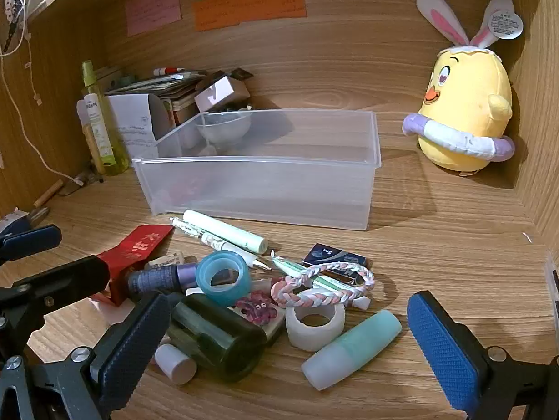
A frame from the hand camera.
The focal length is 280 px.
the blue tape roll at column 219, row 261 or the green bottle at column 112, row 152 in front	blue tape roll
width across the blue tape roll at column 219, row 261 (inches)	1.4
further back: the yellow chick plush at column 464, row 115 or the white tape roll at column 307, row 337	yellow chick plush
